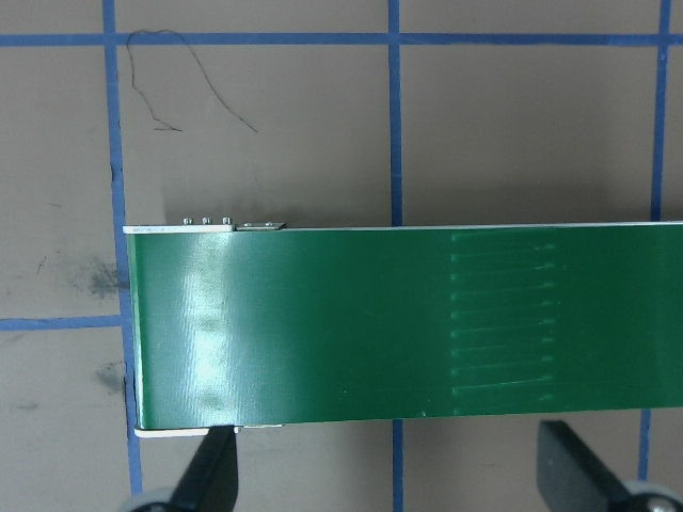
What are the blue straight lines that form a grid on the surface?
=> Strips of blue tape.
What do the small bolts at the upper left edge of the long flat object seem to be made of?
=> They seem to be made of metal.
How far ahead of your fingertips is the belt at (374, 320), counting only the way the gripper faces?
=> Something like 219 mm.
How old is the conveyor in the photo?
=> Can't tell from the photo.
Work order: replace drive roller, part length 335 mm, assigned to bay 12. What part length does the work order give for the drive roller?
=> The work order gives a part length of 335 mm.
